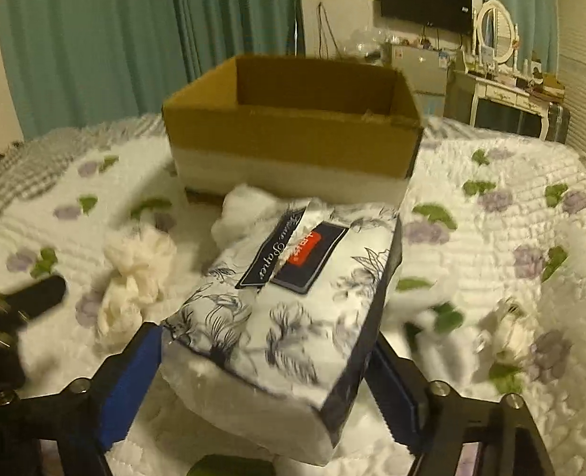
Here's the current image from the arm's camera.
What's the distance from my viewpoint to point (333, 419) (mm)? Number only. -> 77
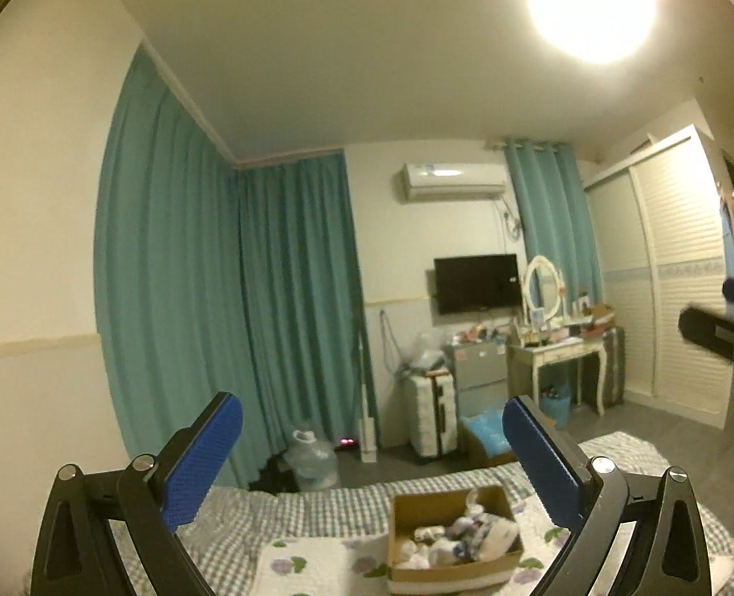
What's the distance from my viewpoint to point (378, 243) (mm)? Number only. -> 2446
